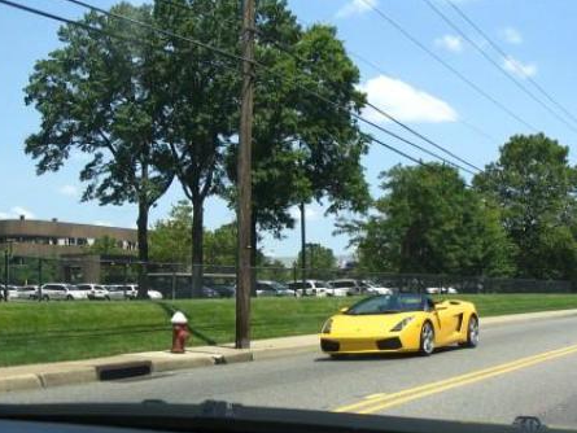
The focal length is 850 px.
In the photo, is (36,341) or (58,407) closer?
(58,407)

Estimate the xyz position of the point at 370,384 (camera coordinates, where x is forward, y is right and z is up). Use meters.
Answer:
(12.29, 1.20, -2.46)

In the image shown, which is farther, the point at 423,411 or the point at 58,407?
the point at 423,411

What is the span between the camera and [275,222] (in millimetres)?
54472

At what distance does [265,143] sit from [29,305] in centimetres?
2802

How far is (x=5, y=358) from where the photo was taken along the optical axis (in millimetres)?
15452

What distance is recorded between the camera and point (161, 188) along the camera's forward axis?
2075 inches

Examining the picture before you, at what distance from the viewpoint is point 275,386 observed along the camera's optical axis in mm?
12403

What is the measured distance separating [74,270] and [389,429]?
4597 centimetres

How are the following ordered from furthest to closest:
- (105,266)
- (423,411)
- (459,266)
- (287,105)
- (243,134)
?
(459,266) > (287,105) > (105,266) > (243,134) > (423,411)

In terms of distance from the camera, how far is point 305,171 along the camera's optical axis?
53.4 metres

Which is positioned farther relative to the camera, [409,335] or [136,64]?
[136,64]

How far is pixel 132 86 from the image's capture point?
53594 millimetres

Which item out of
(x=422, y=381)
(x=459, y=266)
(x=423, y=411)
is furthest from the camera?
(x=459, y=266)

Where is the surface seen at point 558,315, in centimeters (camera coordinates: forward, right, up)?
(4190, 1345, -494)

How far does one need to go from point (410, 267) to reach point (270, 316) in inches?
1662

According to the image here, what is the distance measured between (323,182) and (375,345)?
38.6 meters

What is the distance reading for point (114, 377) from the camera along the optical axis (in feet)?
48.3

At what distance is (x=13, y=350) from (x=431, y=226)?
5433 cm

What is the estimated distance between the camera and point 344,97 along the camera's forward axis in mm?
50733

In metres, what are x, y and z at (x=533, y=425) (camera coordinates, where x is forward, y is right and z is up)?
(2.61, 0.77, -0.65)

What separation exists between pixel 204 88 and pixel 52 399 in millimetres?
41379

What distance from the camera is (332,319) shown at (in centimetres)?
1704
